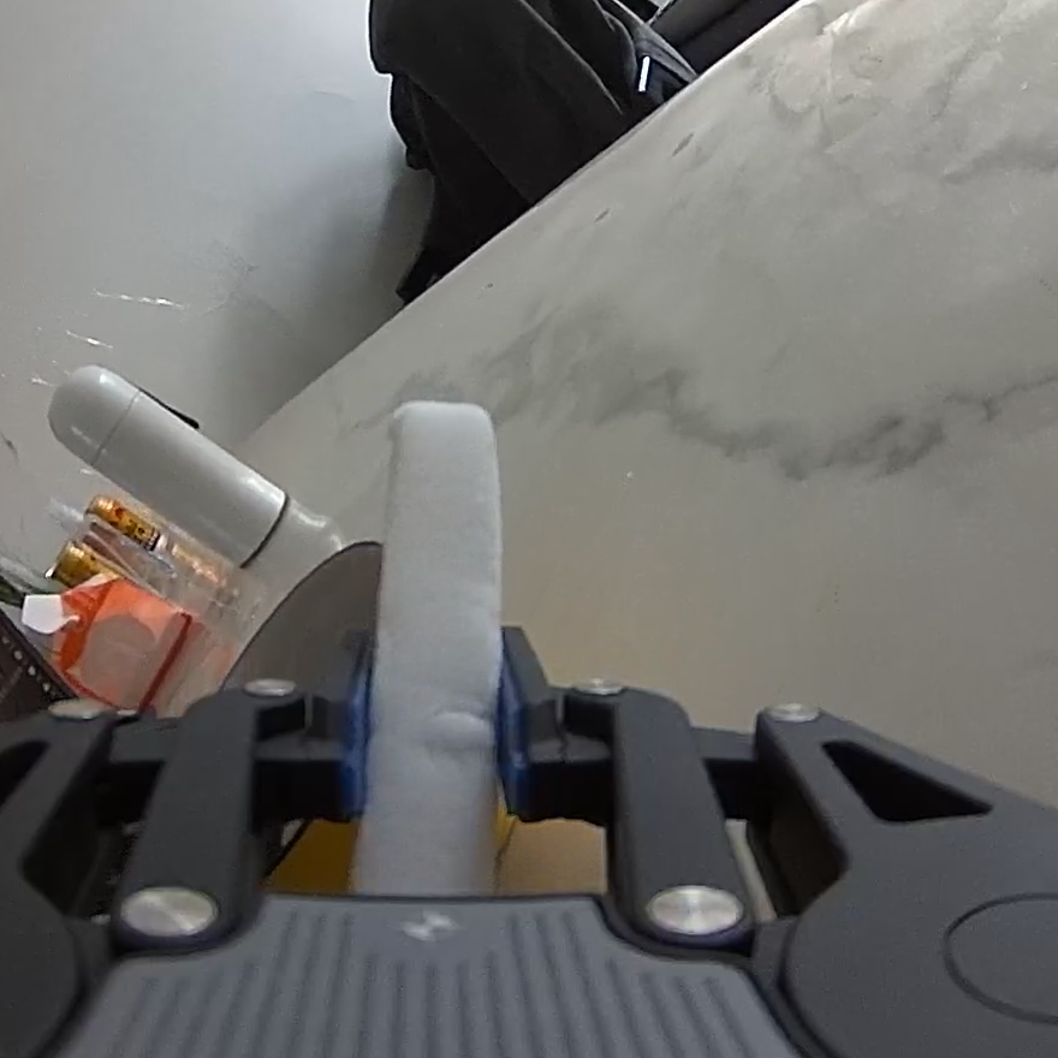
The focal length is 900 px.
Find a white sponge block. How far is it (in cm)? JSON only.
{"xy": [425, 837], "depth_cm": 10.0}
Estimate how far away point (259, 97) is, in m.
1.332
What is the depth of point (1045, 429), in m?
0.155
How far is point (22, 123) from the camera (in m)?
1.096
